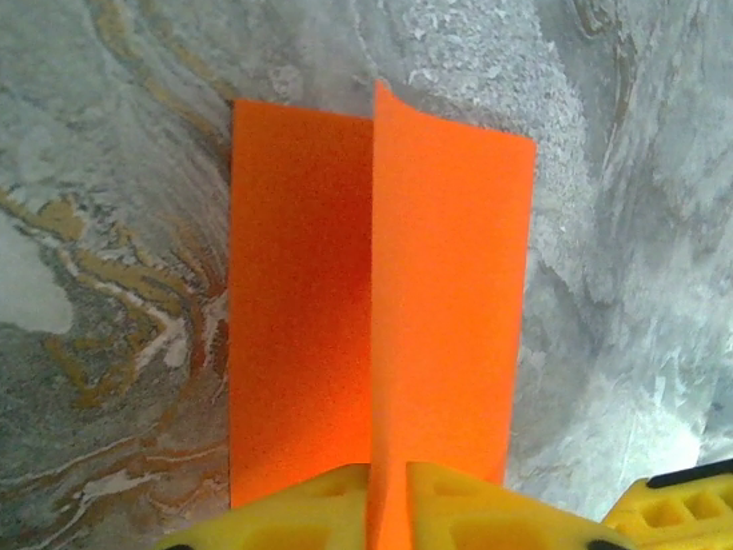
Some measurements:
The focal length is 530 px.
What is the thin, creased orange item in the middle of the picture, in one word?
Paper

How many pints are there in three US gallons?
24 pints

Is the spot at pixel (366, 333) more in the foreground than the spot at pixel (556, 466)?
yes

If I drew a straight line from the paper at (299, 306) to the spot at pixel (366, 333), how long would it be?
approximately 18 millimetres

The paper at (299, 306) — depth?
approximately 97 millimetres

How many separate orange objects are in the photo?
One

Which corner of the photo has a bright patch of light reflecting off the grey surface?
The bottom right

